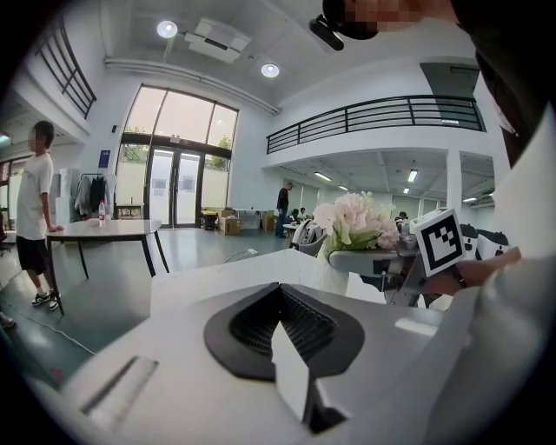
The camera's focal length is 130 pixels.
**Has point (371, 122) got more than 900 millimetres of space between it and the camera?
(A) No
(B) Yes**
B

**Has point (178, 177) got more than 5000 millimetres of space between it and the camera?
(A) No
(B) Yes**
A

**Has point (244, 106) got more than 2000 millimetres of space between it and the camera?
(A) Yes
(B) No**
A

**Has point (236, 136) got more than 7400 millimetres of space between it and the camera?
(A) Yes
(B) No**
B

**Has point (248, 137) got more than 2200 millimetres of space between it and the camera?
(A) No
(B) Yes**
B

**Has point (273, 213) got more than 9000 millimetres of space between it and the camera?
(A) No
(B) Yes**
A

